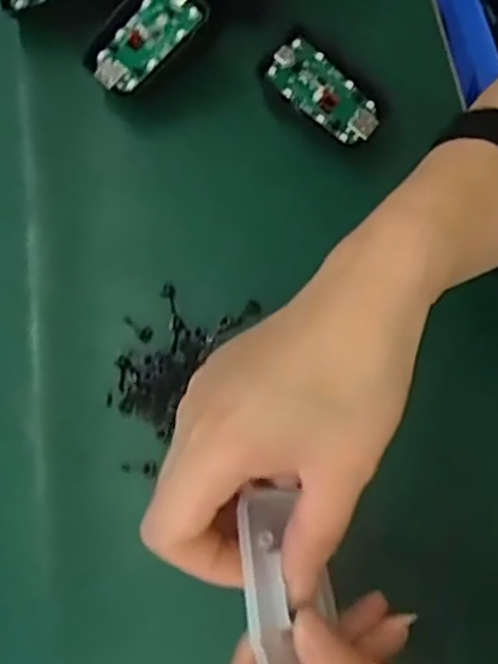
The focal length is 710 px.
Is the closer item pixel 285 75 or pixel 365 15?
pixel 285 75

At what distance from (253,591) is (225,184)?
0.714ft

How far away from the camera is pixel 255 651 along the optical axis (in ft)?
0.809

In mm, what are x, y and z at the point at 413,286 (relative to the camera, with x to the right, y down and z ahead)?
(57, -16, 239)

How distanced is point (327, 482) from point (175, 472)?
0.163ft

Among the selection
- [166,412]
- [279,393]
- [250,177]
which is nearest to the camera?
[279,393]

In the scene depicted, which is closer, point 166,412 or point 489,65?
point 166,412

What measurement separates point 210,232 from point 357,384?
178 millimetres

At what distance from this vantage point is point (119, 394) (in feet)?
1.183

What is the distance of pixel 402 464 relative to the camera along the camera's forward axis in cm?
37.7

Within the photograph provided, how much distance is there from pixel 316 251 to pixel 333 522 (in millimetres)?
173

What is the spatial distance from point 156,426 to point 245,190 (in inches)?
5.30

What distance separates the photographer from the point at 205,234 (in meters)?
0.384

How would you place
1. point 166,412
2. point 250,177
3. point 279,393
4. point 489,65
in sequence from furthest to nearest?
1. point 489,65
2. point 250,177
3. point 166,412
4. point 279,393

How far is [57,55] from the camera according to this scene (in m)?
0.429

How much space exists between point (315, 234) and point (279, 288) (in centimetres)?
3.8

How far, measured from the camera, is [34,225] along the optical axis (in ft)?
1.274

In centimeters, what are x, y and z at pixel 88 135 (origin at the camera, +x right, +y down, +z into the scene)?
(-9.0, -11.3, 41.2)

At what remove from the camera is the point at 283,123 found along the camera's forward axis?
39.9 centimetres

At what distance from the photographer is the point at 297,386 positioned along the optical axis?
23.1cm

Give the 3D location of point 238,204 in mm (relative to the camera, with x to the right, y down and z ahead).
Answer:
(-5, -71, 389)

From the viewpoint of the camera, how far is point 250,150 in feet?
1.305

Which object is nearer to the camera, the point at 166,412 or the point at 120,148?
the point at 166,412
